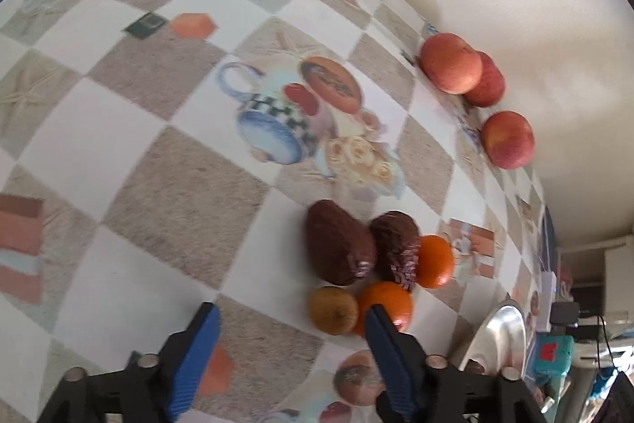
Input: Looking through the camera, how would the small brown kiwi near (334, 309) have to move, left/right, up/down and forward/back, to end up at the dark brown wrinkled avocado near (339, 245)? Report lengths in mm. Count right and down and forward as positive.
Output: (+1, -30, -2)
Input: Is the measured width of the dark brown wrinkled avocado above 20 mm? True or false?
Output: true
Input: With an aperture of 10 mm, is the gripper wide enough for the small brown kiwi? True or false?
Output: false
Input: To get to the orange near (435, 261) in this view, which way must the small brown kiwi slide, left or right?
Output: right
